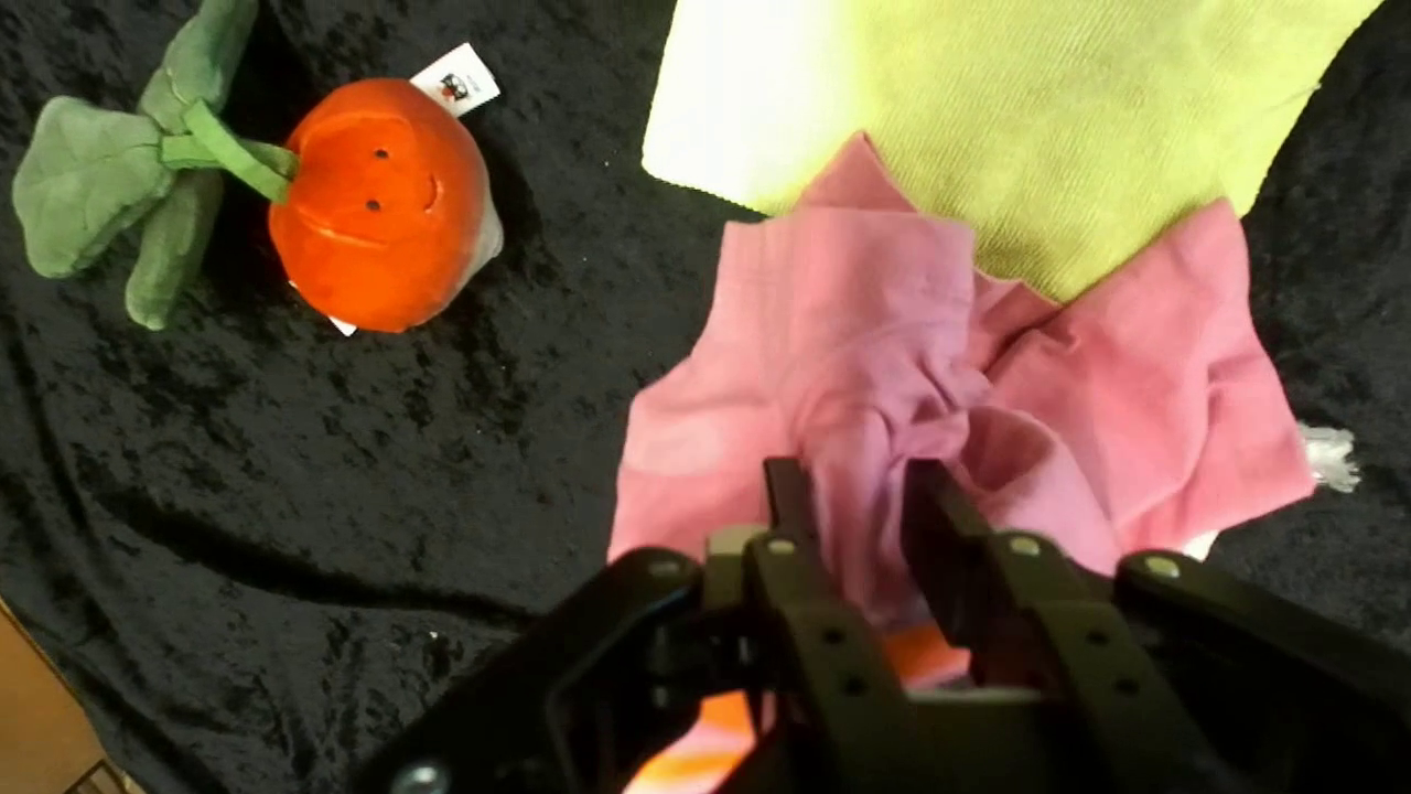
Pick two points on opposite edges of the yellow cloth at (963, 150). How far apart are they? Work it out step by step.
Real size: about 20.9 cm
Edge pixels: (644, 150), (1275, 150)
Size in pixels = 1275 - 644 = 631 px
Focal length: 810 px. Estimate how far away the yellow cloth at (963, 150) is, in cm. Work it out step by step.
Distance from the camera = focal length * real size / size in pixels = 810 * 20.9 / 631 = 26.8 cm
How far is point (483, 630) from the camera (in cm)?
38.9
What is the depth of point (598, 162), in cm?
30.3
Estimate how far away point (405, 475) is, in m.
0.373
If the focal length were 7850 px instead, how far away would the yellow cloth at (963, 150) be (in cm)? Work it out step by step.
Distance from the camera = focal length * real size / size in pixels = 7850 * 20.9 / 631 = 260.0 cm
